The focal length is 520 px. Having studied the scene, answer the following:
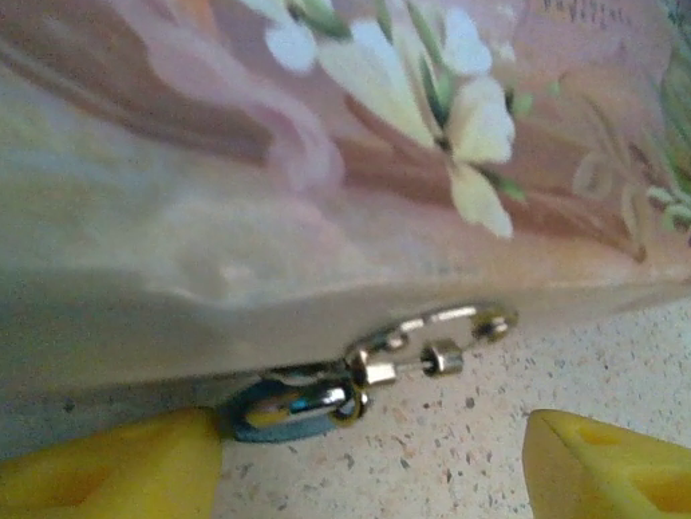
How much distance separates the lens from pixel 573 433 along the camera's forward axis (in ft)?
0.258

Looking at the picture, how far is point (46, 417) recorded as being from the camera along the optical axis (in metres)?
0.100

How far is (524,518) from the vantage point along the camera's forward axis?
15.3 centimetres

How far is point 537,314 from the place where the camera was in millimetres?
68

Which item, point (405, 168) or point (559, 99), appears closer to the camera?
point (405, 168)

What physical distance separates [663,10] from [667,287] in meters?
0.075

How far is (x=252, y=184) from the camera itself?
0.040m

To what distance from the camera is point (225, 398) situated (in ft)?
0.390

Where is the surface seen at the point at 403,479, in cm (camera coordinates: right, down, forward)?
(1.5, 5.7, 13.6)

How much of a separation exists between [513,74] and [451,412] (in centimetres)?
10.9

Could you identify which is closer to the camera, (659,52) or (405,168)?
(405,168)

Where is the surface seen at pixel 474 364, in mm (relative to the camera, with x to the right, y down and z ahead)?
(41, 33, 163)

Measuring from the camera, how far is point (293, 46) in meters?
0.048

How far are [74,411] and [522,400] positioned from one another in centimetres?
13.0

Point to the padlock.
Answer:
(336,386)

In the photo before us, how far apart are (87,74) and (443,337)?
4.4 cm

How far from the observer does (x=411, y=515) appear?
134mm

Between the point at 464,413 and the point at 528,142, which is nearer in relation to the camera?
the point at 528,142
